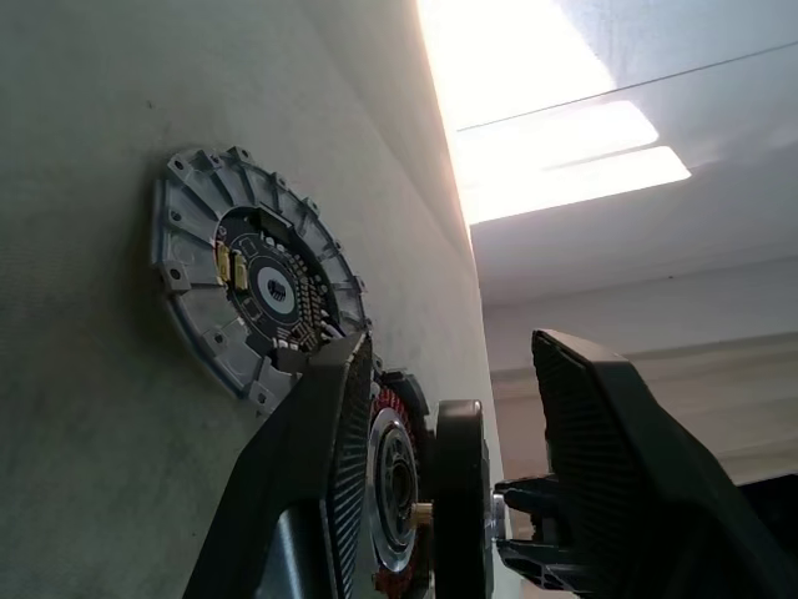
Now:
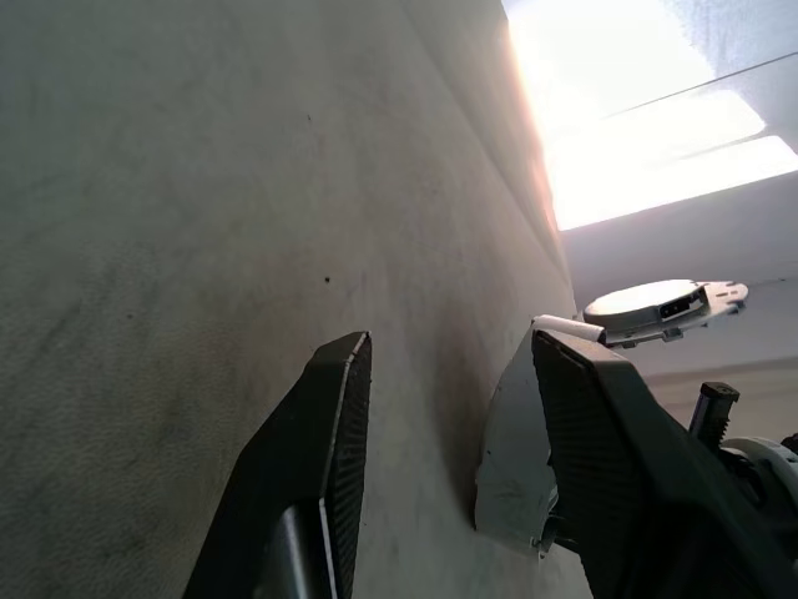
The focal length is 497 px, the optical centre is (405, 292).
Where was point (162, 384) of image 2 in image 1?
out of view
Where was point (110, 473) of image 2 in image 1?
out of view
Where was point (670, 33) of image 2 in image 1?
[577, 41]
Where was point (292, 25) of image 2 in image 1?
out of view
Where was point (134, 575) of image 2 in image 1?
on the gripper
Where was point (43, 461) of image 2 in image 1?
out of view
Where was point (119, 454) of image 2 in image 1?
out of view
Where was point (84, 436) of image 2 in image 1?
out of view
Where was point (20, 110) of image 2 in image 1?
out of view
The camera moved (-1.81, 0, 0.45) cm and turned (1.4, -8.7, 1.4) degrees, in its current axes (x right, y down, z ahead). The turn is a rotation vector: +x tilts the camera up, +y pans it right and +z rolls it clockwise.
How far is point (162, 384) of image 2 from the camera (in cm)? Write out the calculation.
Same point in image 1: out of view, so can't triangulate
Estimated depth ≈ 9.6 cm
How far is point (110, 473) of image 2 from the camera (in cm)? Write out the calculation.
Same point in image 1: out of view, so can't triangulate
Estimated depth ≈ 8.3 cm
